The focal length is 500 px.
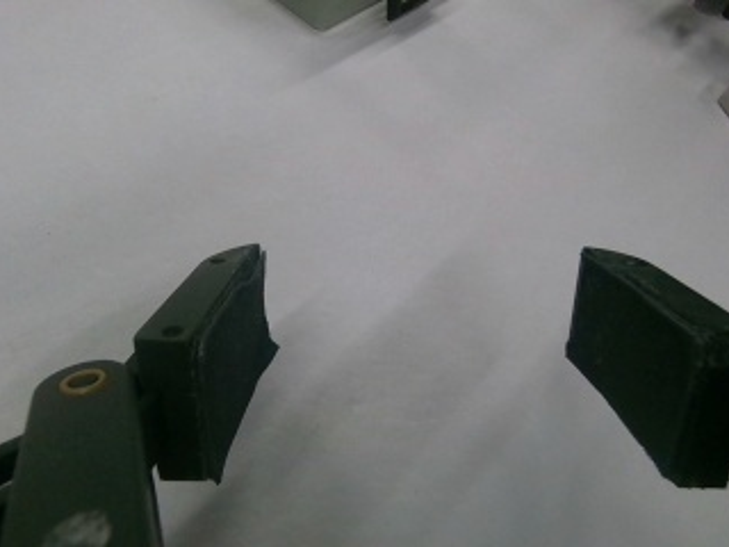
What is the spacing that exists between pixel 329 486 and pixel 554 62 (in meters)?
0.170

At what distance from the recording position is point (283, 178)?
14.3 centimetres

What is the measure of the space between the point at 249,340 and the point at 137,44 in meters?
0.122

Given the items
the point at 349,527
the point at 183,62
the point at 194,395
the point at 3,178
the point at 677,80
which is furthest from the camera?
the point at 677,80

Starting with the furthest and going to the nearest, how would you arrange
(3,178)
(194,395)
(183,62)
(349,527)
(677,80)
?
(677,80) > (183,62) > (3,178) > (349,527) > (194,395)

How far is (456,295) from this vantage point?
13.4cm

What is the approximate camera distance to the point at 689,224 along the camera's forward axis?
0.522 feet

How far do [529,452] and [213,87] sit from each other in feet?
0.452

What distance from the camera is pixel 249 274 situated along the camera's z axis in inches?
3.54

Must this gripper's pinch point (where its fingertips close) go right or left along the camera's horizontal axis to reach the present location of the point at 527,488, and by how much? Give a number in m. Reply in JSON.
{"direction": "right", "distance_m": 0.027}

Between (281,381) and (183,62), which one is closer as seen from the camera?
(281,381)

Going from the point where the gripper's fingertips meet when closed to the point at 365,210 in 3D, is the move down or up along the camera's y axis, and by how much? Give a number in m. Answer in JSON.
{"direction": "up", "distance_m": 0.020}

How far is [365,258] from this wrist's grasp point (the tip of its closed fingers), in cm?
2.6

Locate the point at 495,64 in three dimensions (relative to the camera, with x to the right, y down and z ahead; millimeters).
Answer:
(48, -77, 181)

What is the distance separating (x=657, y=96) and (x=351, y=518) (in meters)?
0.186

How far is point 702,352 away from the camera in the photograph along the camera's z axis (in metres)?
0.064

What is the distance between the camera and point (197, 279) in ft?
0.269

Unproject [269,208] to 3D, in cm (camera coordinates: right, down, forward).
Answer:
(-2.6, -1.8, 13.7)

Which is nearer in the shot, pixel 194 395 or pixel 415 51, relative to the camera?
pixel 194 395

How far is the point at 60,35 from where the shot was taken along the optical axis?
15.5cm

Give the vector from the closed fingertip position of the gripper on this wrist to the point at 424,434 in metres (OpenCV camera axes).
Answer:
(0.003, 0.036, 0.004)

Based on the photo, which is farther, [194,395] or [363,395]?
[363,395]

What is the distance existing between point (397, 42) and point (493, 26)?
4.3 centimetres

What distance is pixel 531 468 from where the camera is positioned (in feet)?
0.379

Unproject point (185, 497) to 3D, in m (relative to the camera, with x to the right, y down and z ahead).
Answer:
(-0.037, 0.046, 0.102)

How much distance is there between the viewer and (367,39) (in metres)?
0.176

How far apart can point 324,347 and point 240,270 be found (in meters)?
0.041
